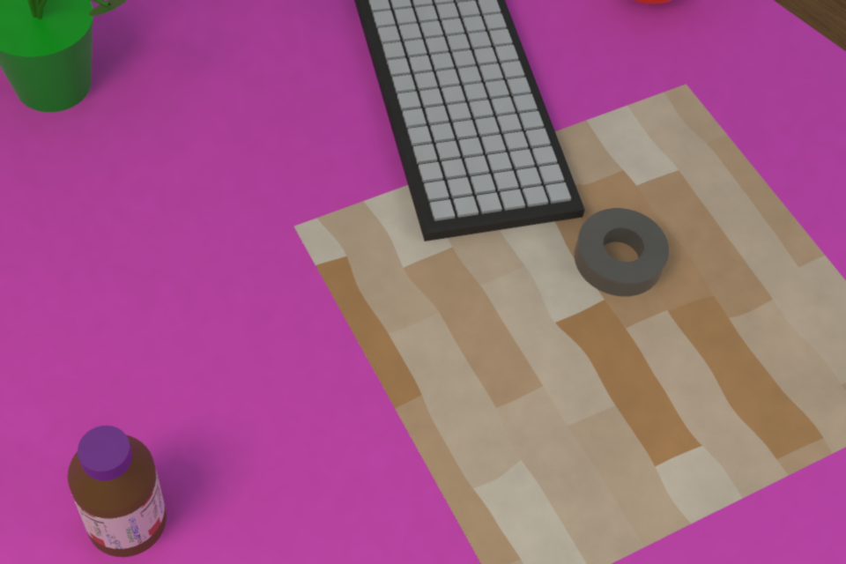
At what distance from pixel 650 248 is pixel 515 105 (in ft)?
0.569

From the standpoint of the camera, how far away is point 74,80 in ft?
3.215

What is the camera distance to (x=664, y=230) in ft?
3.226

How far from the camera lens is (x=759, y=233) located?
3.243ft

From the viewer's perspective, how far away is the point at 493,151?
993 mm

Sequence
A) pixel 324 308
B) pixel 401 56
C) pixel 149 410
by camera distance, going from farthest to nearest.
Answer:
pixel 401 56
pixel 324 308
pixel 149 410

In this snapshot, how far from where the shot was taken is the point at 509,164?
98.7 centimetres

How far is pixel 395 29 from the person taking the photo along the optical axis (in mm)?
1060

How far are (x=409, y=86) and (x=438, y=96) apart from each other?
2.6 cm

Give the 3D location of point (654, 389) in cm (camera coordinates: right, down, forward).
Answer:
(16.9, 7.8, 90.2)

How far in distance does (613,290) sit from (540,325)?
0.065m

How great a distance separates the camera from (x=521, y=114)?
101.7 centimetres

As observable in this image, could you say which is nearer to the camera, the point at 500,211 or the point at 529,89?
the point at 500,211

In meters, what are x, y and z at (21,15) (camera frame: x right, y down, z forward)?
(-0.310, -0.206, 0.953)

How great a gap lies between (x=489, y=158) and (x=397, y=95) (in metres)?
0.099

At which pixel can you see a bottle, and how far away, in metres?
(117, 492), 0.737 metres

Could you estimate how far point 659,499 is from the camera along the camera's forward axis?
0.854m
